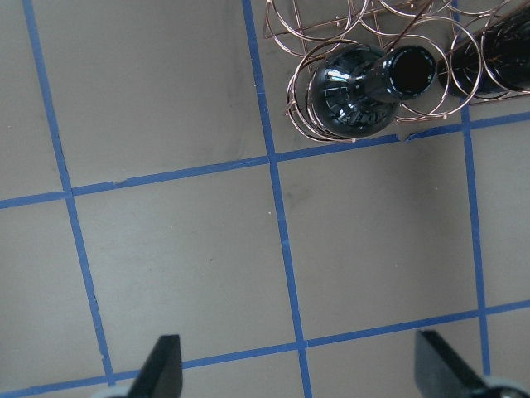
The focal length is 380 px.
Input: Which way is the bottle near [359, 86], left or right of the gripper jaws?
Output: Easy: right.
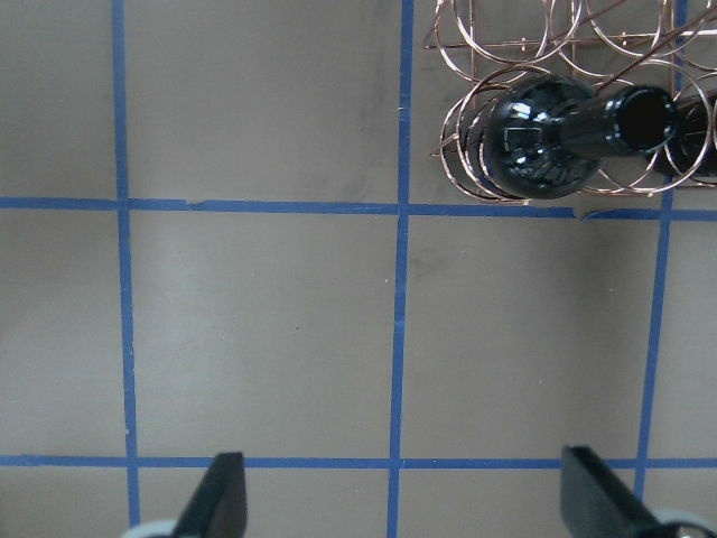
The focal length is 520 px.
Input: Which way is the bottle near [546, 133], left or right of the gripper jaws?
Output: Easy: right.
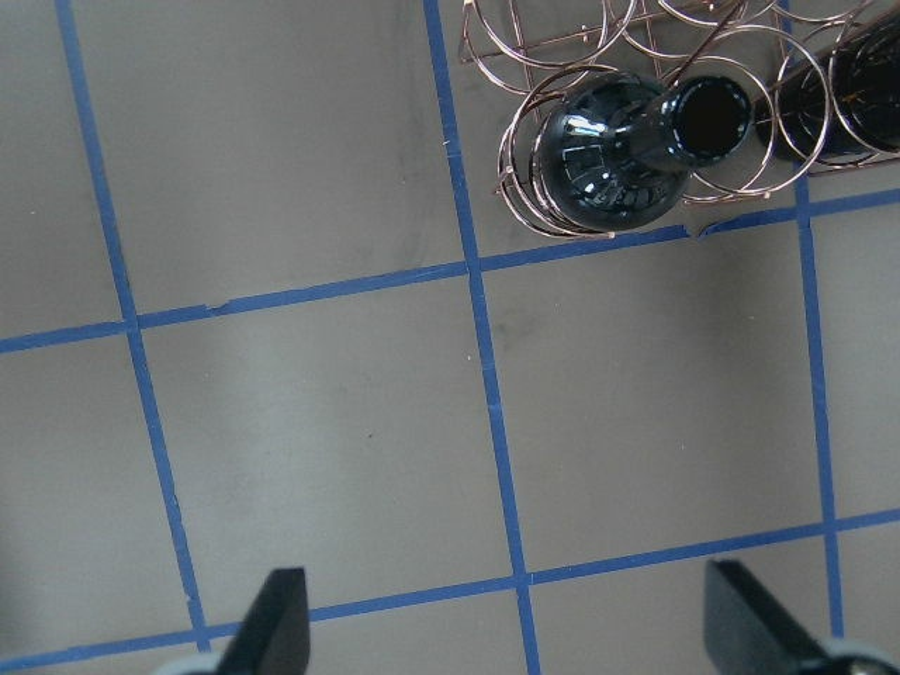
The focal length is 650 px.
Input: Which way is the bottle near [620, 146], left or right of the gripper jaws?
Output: Easy: right.
